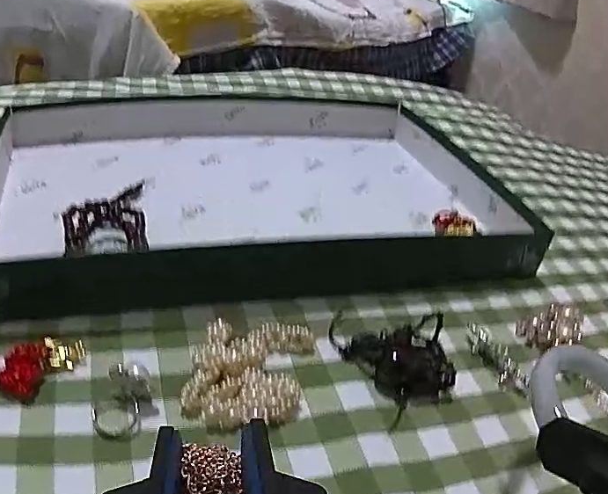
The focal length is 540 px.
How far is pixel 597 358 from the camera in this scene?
19.5 centimetres

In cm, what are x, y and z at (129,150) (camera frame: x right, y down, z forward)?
(-12.6, -7.3, 38.2)

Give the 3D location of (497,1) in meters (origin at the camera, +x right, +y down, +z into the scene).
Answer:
(0.687, -0.846, 1.640)

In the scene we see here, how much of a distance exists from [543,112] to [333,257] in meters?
1.759

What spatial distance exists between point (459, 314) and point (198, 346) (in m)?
0.143

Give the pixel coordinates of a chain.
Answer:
(211,481)

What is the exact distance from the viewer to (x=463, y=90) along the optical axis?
6.056 ft

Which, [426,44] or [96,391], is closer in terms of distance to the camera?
[96,391]

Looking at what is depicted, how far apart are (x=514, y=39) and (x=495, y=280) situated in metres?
1.669

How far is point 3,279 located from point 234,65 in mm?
641

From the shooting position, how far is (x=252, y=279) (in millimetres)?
253

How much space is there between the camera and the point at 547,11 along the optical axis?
1516mm

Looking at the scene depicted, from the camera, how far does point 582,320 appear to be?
0.905 feet

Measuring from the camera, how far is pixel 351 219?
1.131 ft

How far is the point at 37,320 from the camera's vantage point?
0.224 m

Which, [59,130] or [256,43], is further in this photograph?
[256,43]

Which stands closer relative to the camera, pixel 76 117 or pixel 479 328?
pixel 479 328

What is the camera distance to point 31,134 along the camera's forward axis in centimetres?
36.4
